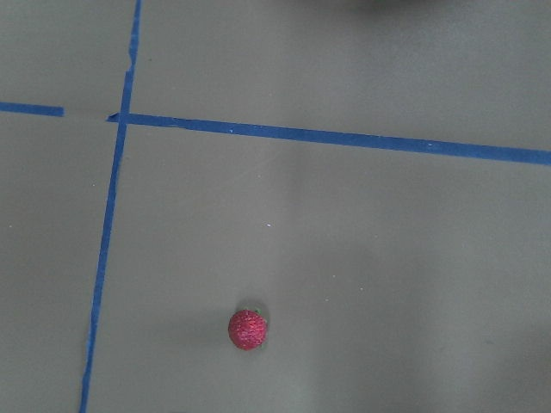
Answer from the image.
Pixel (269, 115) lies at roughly 34.2 cm from the camera.
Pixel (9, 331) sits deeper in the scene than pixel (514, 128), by 12.3 cm.
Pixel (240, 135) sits 34.9 cm from the camera.
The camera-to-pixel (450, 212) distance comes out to 30.2 cm.
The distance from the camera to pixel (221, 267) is 35.1 cm.
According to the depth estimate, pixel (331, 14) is 32.9 cm from the camera.
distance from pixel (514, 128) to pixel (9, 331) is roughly 50.6 cm
